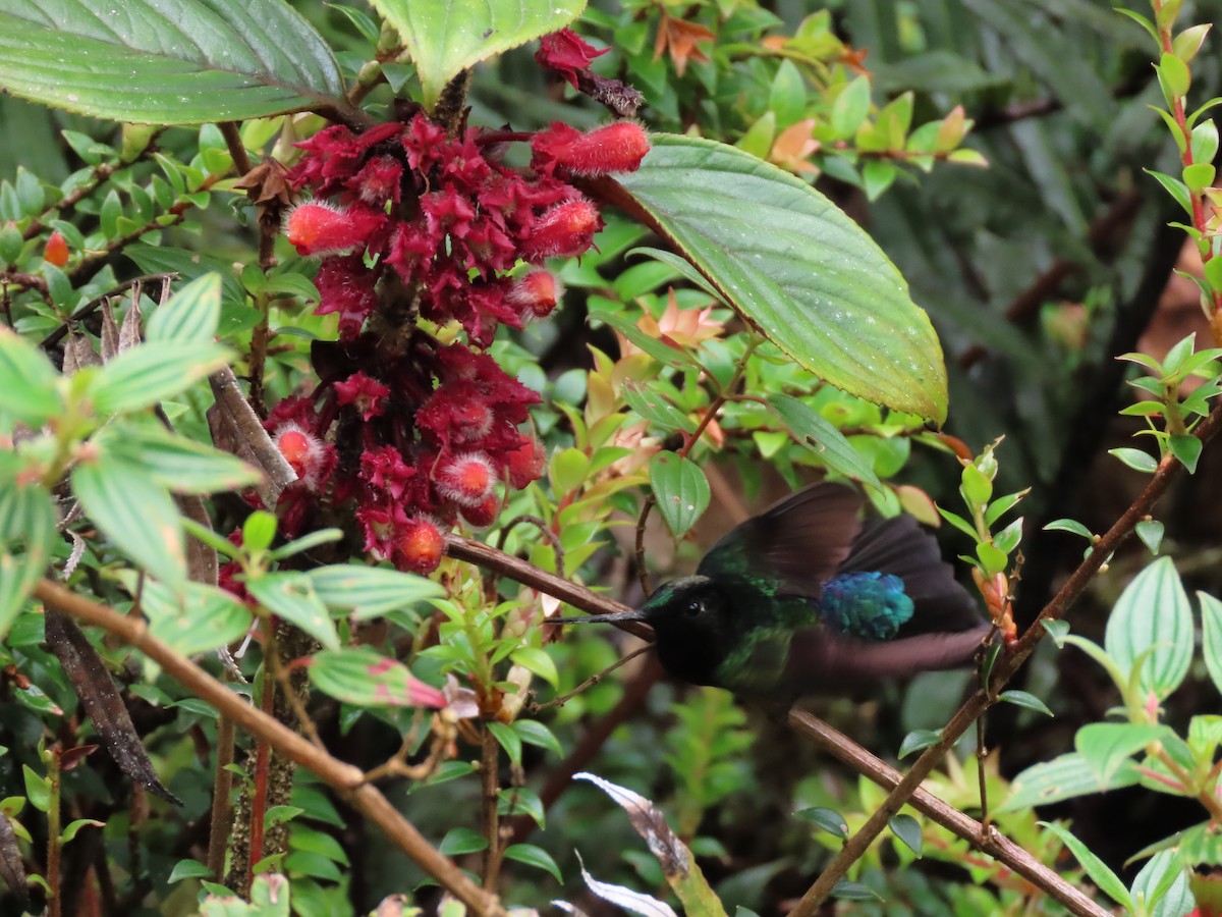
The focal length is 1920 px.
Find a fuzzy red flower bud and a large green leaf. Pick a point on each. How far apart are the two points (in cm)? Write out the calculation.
Fuzzy red flower bud: pixel (591, 149), depth ≈ 45.2 cm
Large green leaf: pixel (790, 269), depth ≈ 46.7 cm
Gap across the image ≈ 5.5 cm
Depth gap = 46.7 - 45.2 = 1.5 cm
Total distance = √(gap across the image² + depth gap²) = √(5.5² + 1.5²) = 5.7 cm
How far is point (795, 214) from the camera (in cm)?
48.0
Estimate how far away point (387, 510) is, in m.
0.44
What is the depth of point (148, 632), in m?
0.34
